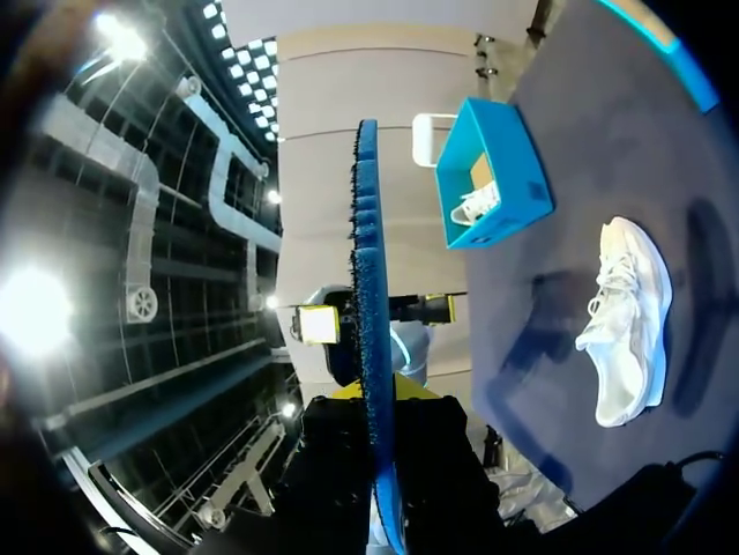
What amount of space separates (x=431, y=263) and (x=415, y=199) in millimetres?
545

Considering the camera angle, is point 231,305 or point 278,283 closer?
point 278,283

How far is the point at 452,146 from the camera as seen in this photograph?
24.79 inches

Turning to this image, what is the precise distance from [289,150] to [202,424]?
572.5cm

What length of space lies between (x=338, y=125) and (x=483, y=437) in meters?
3.238

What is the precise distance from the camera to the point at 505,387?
658 millimetres

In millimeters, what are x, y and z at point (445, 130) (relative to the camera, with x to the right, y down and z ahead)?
(514, -1341, 1766)

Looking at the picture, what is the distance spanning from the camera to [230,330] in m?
5.077

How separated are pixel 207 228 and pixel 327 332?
5784 millimetres

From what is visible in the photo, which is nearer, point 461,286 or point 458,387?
point 461,286

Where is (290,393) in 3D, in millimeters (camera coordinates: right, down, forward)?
(-3072, 3510, 6841)

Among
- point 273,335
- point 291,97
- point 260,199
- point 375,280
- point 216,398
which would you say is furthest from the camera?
point 273,335

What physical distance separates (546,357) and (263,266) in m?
7.048

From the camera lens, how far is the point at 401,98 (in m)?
1.611

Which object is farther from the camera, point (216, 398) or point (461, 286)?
point (216, 398)

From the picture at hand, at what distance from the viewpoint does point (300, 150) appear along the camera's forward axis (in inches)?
68.27

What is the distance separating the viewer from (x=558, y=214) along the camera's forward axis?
0.396m

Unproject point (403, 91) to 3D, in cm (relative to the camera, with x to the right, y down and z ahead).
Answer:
(14.9, -162.5, 158.0)

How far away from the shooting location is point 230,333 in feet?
16.593

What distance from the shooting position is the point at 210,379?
4221 millimetres

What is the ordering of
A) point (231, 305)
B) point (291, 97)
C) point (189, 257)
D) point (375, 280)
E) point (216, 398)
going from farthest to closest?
point (231, 305) > point (216, 398) > point (189, 257) > point (291, 97) > point (375, 280)

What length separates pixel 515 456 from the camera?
5.173 ft

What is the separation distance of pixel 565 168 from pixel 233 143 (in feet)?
21.951
